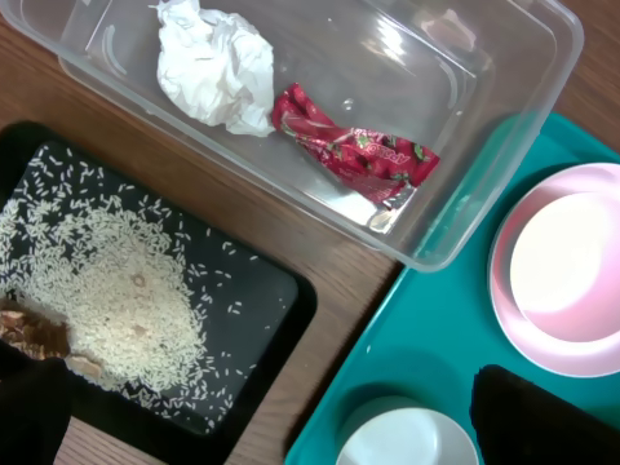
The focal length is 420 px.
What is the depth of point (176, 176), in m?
0.349
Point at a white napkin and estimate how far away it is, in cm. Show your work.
Pixel: (216, 52)
Opposite edges: (158, 70), (272, 66)
Size in pixels = sqrt((272 - 158)^2 + (70 - 66)^2) = 114 px
Real size: about 8.4 cm
Distance = focal length * real size / size in pixels = 420 * 8.4 / 114 = 30.9 cm
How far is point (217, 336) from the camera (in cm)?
36.1
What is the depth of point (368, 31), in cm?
34.7
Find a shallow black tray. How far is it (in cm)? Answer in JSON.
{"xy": [260, 336], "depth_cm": 36.5}
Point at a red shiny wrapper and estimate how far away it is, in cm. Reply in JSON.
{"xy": [377, 162], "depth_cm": 30.6}
